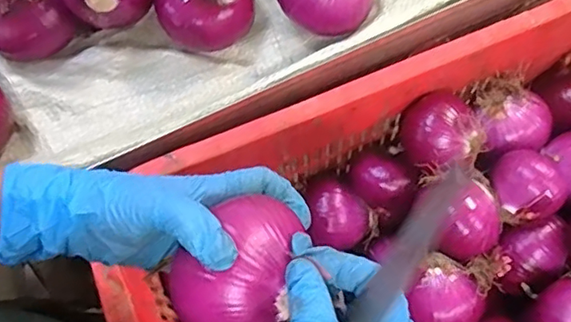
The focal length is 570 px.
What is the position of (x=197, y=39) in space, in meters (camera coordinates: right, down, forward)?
(-0.082, -0.113, 0.525)

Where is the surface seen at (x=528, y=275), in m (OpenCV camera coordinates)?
(0.241, 0.113, 0.567)

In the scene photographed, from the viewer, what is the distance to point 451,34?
0.559m

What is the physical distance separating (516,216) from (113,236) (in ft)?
1.259

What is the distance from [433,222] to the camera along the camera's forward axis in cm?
55.3

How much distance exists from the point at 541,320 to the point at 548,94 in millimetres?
247

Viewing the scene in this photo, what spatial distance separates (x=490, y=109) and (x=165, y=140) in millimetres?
328

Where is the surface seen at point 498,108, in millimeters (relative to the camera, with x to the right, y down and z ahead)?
(218, -54, 577)

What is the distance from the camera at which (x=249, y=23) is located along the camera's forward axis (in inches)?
21.16

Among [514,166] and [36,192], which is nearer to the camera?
[36,192]

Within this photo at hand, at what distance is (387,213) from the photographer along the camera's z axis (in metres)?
0.619

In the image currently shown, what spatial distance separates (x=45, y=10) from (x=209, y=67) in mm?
156

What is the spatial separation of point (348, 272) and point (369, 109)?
26.4 cm

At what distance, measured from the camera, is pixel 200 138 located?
509 mm

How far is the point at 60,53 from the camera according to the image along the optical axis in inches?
21.97

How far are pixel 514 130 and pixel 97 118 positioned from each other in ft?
1.373

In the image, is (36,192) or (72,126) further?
(72,126)

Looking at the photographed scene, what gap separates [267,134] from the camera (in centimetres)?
51.7

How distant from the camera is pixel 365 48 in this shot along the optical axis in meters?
0.522

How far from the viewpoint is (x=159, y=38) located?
56.1 centimetres

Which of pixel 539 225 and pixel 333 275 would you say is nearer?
pixel 333 275
